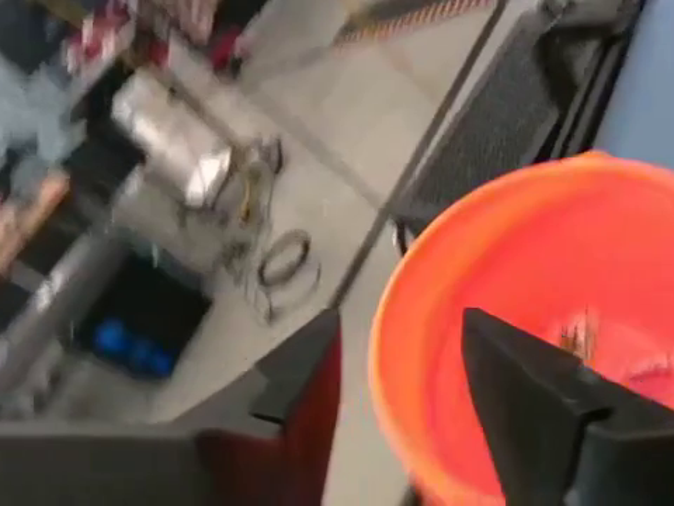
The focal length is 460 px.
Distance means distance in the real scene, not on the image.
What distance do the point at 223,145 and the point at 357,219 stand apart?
148.5 centimetres

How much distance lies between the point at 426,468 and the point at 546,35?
0.414 meters

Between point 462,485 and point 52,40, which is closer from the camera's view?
point 462,485

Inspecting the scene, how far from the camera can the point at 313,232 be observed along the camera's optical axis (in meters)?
2.164

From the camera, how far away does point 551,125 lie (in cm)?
37.3

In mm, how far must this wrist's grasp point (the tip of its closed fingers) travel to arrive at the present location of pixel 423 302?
135

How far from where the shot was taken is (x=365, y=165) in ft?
7.406

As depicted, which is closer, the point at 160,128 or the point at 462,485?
the point at 462,485

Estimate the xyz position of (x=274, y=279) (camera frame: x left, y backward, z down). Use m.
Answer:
(0.287, -2.141, 0.121)

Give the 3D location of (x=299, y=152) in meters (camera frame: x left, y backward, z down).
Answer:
(0.221, -2.784, -0.609)

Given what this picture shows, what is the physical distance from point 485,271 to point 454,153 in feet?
0.738

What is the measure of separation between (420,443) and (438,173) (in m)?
0.305

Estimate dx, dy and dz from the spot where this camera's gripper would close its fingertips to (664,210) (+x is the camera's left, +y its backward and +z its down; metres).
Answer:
(-0.113, -0.062, -0.037)

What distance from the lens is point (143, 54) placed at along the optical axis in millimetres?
2694

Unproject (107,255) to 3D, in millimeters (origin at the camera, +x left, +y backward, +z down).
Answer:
(1050, -2142, 10)

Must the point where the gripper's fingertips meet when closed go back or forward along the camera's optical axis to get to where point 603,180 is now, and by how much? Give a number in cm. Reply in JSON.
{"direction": "forward", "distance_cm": 8.3}

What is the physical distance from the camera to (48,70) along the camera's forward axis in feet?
8.087

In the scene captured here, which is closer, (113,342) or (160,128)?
(113,342)

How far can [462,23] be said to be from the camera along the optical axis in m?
2.508

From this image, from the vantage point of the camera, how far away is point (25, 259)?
2127 millimetres

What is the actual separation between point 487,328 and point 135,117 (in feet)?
10.238

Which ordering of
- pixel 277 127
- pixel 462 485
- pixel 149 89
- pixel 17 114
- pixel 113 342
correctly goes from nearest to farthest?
1. pixel 462 485
2. pixel 113 342
3. pixel 17 114
4. pixel 149 89
5. pixel 277 127

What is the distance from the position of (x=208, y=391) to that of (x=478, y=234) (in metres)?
1.921

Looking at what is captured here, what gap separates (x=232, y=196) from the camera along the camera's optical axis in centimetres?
294.3

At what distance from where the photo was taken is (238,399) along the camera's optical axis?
64 mm

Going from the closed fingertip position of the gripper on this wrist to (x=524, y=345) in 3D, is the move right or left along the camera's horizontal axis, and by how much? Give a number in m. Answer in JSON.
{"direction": "right", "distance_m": 0.018}

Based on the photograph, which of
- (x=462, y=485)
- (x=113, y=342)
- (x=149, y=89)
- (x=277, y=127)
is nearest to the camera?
(x=462, y=485)
